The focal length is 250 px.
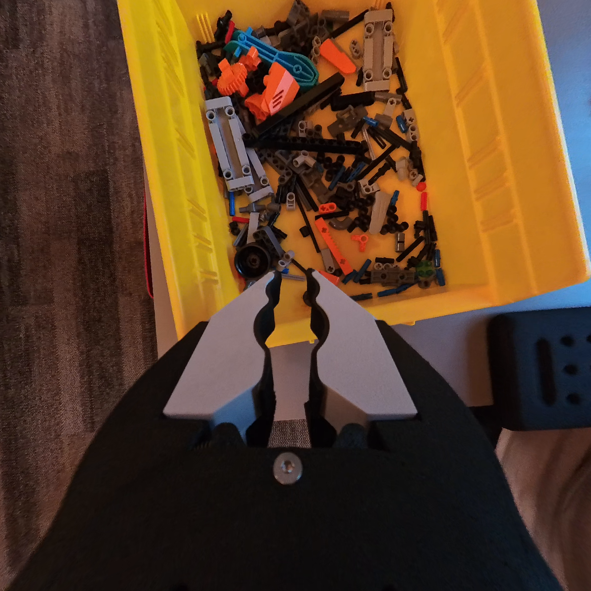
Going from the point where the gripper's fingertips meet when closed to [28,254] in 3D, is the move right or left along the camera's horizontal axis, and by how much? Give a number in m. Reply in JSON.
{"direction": "left", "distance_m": 1.029}

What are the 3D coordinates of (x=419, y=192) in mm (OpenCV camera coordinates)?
(113, -94, 228)

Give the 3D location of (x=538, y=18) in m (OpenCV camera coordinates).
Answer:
(0.125, -0.142, 0.127)

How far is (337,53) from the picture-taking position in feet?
0.731

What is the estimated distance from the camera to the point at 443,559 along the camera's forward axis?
39mm

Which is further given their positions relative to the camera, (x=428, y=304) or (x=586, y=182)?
(x=586, y=182)

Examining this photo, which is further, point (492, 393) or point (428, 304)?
point (492, 393)

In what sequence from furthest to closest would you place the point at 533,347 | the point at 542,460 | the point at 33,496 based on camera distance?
the point at 33,496
the point at 542,460
the point at 533,347

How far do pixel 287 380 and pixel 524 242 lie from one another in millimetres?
201

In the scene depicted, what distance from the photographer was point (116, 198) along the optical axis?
0.952 meters

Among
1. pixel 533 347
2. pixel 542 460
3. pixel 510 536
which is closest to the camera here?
pixel 510 536

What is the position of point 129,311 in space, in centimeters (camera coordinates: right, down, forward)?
(-63.7, 6.0, 95.1)

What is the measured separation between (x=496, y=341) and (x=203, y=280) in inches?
9.80

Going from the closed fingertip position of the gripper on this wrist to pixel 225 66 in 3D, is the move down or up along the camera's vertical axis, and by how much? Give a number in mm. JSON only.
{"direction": "up", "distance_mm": 180}

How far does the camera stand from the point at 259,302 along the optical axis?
10.6 centimetres

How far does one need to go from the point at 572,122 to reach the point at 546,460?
0.367 m

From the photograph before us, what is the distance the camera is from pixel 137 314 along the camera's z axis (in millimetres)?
950

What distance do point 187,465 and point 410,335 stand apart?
0.219 meters

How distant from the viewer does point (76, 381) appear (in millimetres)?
950

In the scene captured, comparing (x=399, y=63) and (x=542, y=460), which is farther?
(x=542, y=460)

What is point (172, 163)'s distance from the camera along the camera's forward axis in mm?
149

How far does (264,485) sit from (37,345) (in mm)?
1347

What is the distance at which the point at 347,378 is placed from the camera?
73 millimetres

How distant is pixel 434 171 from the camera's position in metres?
0.213

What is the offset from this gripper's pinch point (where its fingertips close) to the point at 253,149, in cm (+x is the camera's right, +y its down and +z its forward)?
(-3.7, -11.4, 6.6)

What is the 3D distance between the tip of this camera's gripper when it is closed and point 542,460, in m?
0.398

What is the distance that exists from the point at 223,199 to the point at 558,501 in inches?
19.06
